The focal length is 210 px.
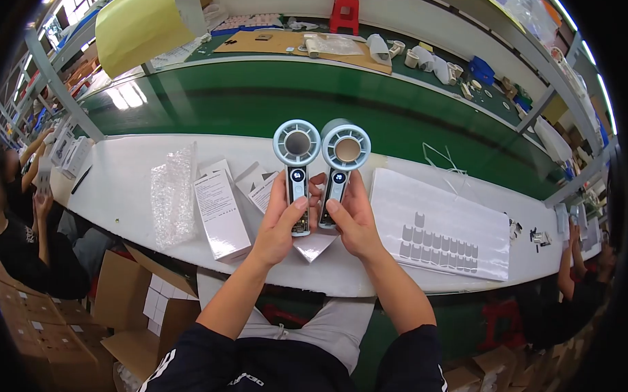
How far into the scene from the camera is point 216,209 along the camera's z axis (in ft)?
1.106

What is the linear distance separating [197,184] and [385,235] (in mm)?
380

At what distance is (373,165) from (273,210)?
30.1 centimetres

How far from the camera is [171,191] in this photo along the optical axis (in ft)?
1.221

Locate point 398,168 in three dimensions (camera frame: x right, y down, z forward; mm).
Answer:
(207, -66, 481)

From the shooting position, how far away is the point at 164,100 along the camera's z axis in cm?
98.1

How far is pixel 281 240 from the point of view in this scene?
25.8 cm

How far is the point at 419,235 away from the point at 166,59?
53.55 inches

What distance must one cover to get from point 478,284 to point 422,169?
1.127ft

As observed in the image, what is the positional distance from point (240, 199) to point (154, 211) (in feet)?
0.702

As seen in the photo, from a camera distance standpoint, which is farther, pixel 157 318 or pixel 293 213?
pixel 157 318

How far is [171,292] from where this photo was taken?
687 mm

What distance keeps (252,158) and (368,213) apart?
29.0 centimetres

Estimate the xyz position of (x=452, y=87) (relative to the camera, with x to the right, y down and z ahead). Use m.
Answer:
(0.670, -0.520, 0.746)

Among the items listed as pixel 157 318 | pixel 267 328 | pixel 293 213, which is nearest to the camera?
pixel 293 213

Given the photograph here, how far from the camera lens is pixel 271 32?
82.1 cm

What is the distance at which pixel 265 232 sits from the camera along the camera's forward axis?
0.873 feet

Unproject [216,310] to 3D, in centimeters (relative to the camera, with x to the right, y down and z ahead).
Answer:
(-15.7, 18.7, 27.9)

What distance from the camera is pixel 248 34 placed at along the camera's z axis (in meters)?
0.803

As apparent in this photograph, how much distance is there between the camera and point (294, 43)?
0.756 meters

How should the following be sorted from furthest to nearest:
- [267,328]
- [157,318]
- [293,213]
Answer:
[157,318], [267,328], [293,213]
